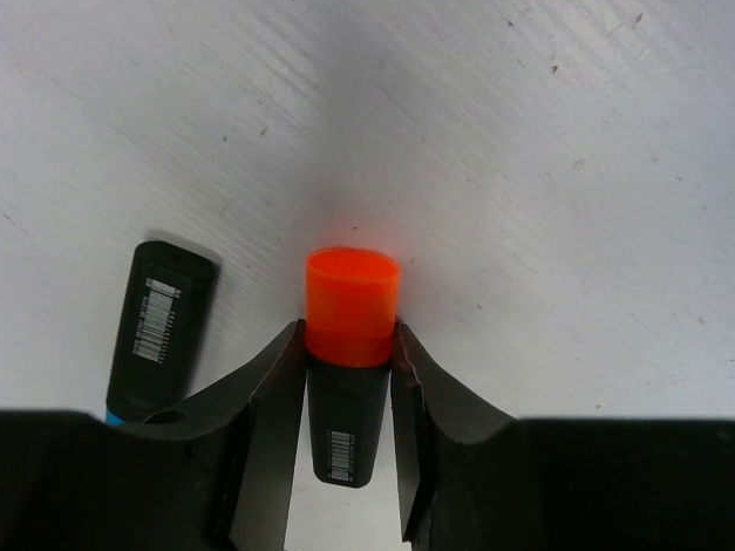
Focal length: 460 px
### Say which is nearer to the lens: pixel (713, 58) or pixel (319, 313). Tell me briefly.
I'd say pixel (713, 58).

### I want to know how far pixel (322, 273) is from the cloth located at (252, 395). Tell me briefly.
I can't tell, because I don't see any cloth.

### Tell me the distance between the camera and pixel (317, 358). Tell me briefly.
11.0 centimeters, roughly.

